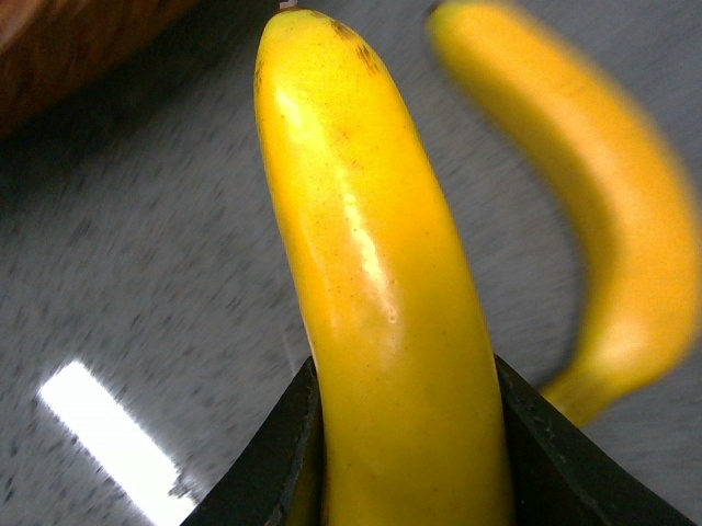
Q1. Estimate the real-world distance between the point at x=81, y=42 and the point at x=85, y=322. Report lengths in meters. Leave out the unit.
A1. 0.10

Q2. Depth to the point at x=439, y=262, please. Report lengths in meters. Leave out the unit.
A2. 0.08

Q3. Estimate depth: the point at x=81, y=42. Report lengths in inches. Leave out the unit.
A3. 6

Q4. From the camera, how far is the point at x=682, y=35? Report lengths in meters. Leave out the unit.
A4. 0.26

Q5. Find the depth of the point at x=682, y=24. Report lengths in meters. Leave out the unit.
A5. 0.26

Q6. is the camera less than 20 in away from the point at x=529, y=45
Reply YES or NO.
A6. YES

